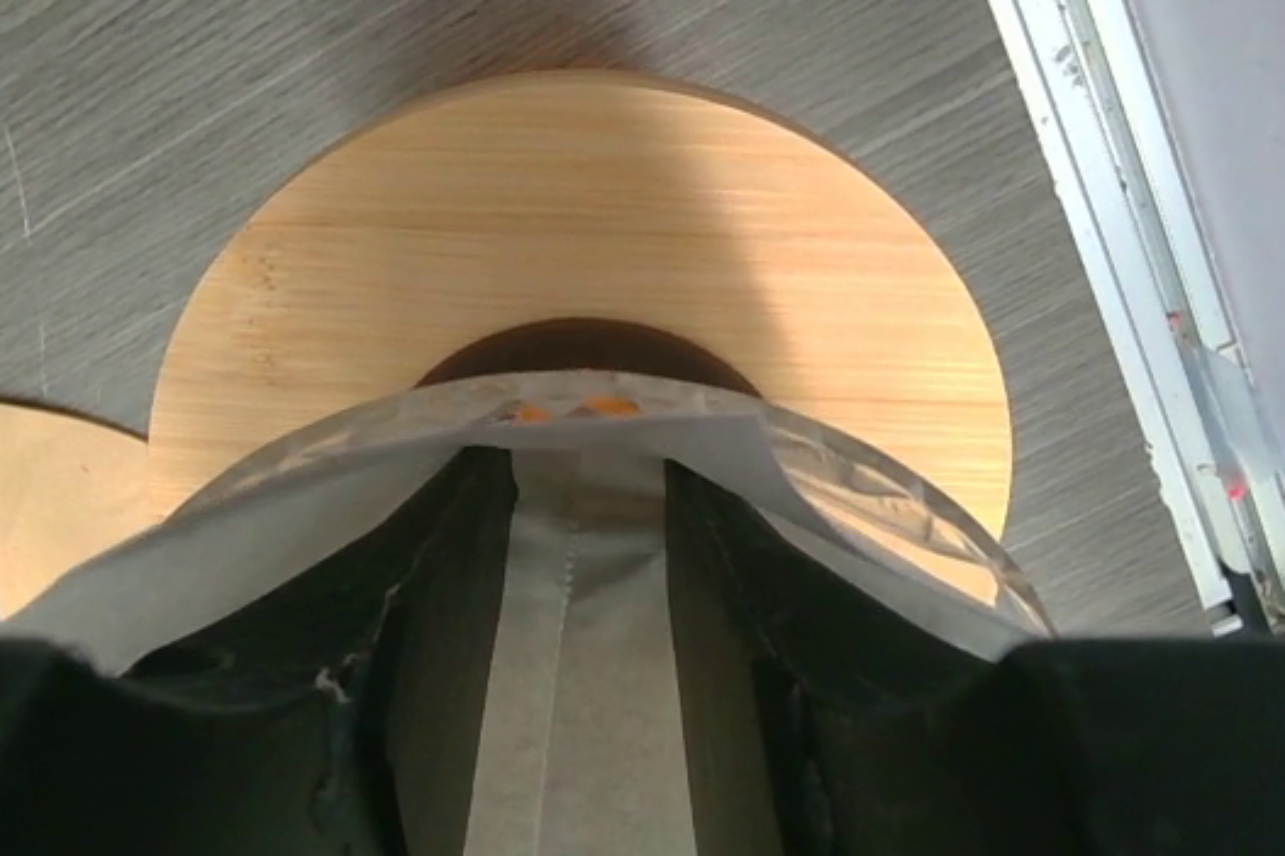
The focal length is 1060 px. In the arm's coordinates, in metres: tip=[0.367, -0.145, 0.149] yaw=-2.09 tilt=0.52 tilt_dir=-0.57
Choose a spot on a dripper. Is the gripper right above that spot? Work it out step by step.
Dripper: pixel (586, 520)
Going straight down, the gripper lands at: (579, 471)
Gap right in the picture ≈ 0.000 m
Gap up in the picture ≈ 0.000 m
Picture right, in the arm's axes = (cos(yaw), sin(yaw)) = (cos(-2.09), sin(-2.09)) = (-0.496, -0.868)
Picture up, in the arm's axes = (-sin(yaw), cos(yaw)) = (0.868, -0.496)
Move = gap right · picture right + gap up · picture up = 0.000 · (-0.496, -0.868) + 0.000 · (0.868, -0.496) = (0.000, 0.000) m
Target = tip + move = (0.367, -0.145) + (0.000, 0.000) = (0.367, -0.145) m
Distance to move = √(0.000² + 0.000²) = 0.000 m
Lined up (within 0.02 m)? 0.000 < 0.02, so yes
